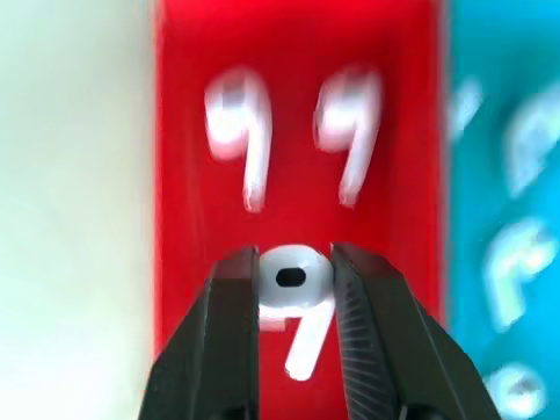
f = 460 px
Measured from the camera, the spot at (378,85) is 15.7 cm away.
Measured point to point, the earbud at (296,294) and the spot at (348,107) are 7.7 cm apart.
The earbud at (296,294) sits 9.6 cm from the camera.
